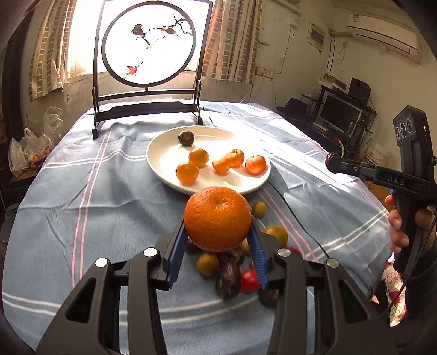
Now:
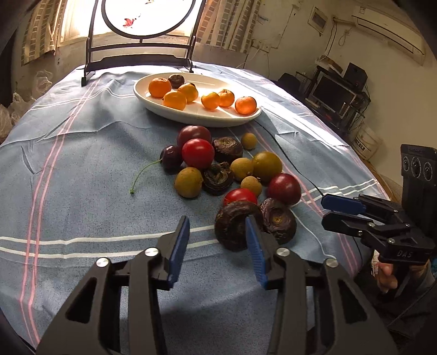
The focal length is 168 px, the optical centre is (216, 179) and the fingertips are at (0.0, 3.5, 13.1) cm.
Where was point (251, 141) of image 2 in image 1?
[261, 211]
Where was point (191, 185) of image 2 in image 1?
[210, 268]
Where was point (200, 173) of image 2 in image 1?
[217, 258]
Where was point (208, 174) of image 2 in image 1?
[224, 258]
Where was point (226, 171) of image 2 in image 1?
[238, 252]
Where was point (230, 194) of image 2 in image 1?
[242, 276]
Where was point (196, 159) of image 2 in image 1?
[213, 248]
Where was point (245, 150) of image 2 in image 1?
[256, 218]
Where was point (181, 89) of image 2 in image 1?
[192, 156]
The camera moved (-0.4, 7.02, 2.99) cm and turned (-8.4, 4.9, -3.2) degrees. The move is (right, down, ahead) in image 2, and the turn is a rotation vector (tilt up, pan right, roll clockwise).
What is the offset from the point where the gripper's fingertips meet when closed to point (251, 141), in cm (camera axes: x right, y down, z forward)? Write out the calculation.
Same point in image 1: (261, 211)
Lens distortion: small
Corrected for the turn = (261, 211) rotated by (8.4, -4.9, 3.2) degrees = (244, 188)
Shift in y = 188 - 141 = 47 px
Pixels from centre = 188 - 179 = 9 px
Depth = (focal length · move down - pixels from centre · move ahead) / shift = (168 · 7.02 - 9 · 2.99) / 47 = (1179.36 - 26.91) / 47 = 1152.45 / 47 = 24.5 cm
Right of the camera = (x - centre x) · depth / focal length = (251 - 216) · 24.5 / 168 = 5.1 cm
Down from the camera = (y - centre y) · depth / focal length = (141 - 179) · 24.5 / 168 = -5.5 cm
Offset = (right, down, depth) - fingertips = (5.1, -5.5, 24.5) - (0.0, 3.5, 13.1) = (5.1, -9.0, 11.4) cm
Between the fingers? no
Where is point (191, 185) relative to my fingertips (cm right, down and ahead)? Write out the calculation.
Same point in image 1: (210, 268)
Lens distortion: too large to triangulate
Depth by eye ≈ 15.3 cm
Right of the camera = (x - centre x) · depth / focal length = (191 - 216) · 15.3 / 168 = -2.3 cm
Down from the camera = (y - centre y) · depth / focal length = (185 - 179) · 15.3 / 168 = 0.5 cm
Offset = (right, down, depth) - fingertips = (-2.3, 0.5, 15.3) - (0.0, 3.5, 13.1) = (-2.3, -3.0, 2.2) cm
Between the fingers? no
